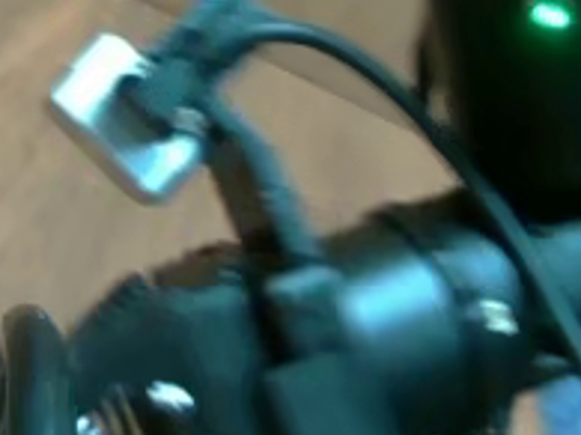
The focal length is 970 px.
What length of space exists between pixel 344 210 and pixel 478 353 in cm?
50.2

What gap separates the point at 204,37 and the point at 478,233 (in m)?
0.082

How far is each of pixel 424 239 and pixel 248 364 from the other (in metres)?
0.060

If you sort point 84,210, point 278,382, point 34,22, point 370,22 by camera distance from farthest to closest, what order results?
1. point 370,22
2. point 34,22
3. point 84,210
4. point 278,382

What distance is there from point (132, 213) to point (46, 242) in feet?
0.244

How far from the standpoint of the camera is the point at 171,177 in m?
0.237

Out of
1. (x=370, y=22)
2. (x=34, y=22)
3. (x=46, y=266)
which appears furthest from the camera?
(x=370, y=22)

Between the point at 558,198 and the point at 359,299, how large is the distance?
55 mm

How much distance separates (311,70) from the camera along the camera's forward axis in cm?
85.7

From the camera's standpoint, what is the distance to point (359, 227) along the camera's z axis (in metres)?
0.261

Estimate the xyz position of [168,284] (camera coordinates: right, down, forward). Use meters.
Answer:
(-0.031, 0.017, 0.241)

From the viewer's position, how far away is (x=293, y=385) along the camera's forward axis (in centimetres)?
21.2

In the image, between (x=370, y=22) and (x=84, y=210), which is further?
(x=370, y=22)

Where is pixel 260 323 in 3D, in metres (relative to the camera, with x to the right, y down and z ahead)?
(-0.008, 0.023, 0.221)

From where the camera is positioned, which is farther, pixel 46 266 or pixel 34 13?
pixel 34 13

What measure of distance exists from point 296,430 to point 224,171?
0.215 ft

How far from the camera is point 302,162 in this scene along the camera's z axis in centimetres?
76.9

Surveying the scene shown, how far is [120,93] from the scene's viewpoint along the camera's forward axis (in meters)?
0.230

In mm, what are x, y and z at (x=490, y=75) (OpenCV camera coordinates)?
(44, -33, 236)

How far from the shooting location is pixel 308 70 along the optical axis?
85.8 centimetres

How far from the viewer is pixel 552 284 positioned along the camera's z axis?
24.9 cm

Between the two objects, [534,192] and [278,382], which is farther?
[534,192]

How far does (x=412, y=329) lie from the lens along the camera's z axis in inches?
9.51
